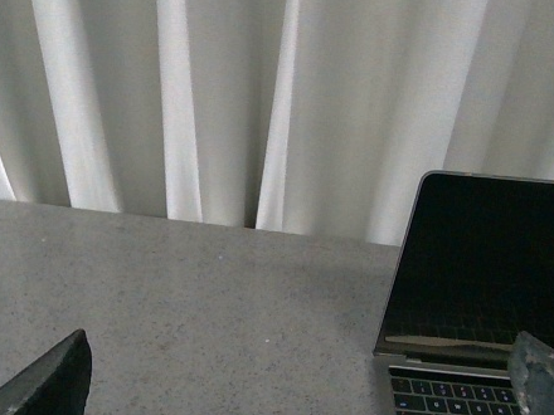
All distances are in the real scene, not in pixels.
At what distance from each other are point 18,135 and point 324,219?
43.3cm

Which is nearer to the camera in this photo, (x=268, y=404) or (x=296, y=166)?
(x=268, y=404)

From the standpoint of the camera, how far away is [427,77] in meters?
0.576

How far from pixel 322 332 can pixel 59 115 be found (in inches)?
16.69

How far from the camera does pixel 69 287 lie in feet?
1.788

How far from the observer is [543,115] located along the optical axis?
0.613 metres

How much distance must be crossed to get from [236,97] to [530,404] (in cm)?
55.2

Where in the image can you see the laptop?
[514, 276]

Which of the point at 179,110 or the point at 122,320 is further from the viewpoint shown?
the point at 179,110

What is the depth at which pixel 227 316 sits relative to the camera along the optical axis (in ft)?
1.722

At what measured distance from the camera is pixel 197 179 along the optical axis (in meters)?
0.652

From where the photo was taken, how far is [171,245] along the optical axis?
640mm

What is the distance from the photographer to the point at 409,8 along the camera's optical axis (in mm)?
571

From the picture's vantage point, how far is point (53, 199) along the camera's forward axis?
0.735m

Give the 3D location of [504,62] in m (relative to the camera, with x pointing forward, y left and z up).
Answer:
(0.551, -0.238, 0.152)

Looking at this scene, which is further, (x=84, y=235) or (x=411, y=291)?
(x=84, y=235)

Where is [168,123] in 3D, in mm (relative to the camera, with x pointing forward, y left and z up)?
(620, 134, 102)

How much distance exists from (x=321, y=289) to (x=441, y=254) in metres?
0.199
